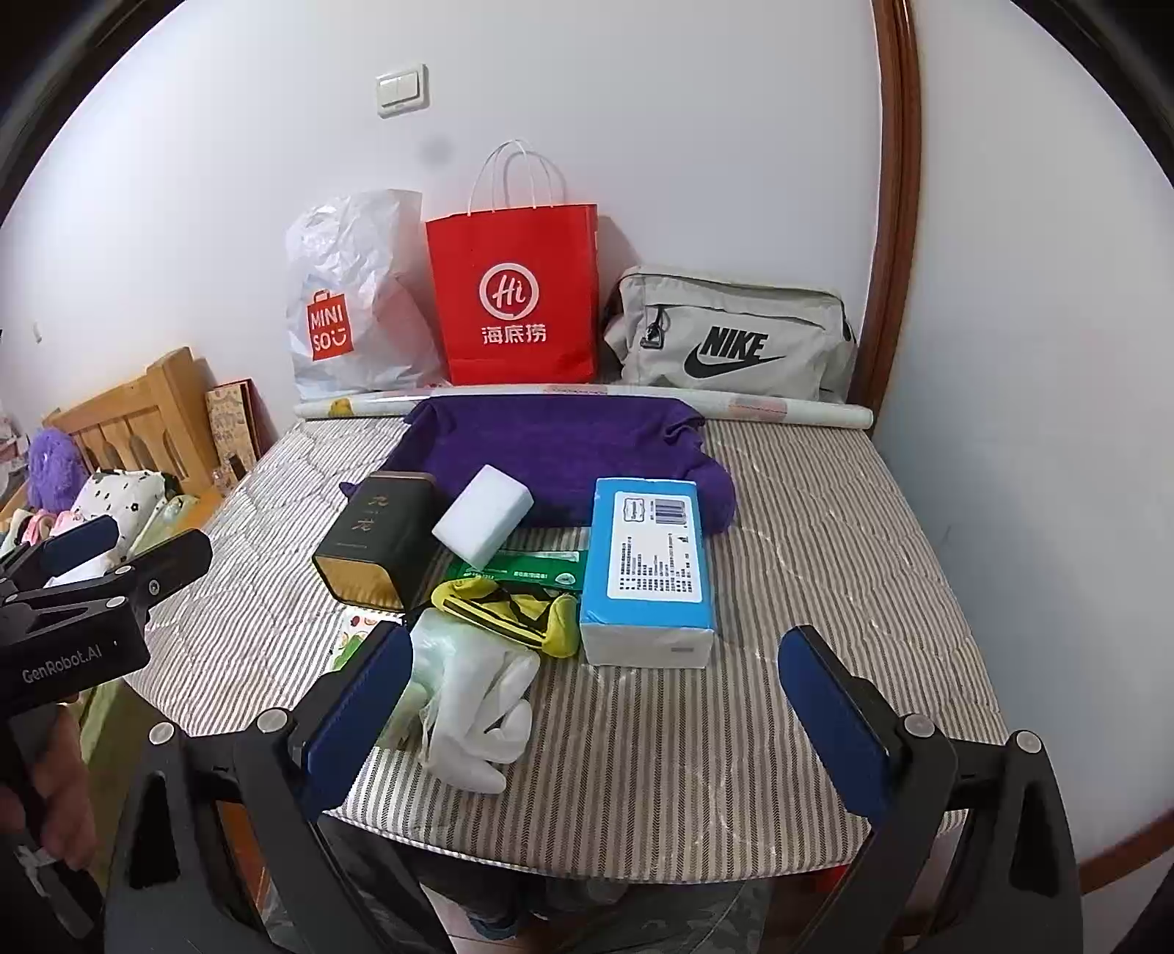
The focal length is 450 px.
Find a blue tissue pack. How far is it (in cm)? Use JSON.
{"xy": [650, 565], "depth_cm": 31.8}
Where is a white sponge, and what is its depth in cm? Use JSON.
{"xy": [483, 525], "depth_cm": 36.9}
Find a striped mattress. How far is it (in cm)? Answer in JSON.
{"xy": [843, 573], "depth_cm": 38.3}
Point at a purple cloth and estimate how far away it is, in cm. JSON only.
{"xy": [557, 456], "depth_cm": 52.3}
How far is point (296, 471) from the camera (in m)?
0.526
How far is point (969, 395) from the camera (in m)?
0.454
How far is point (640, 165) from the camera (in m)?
0.547
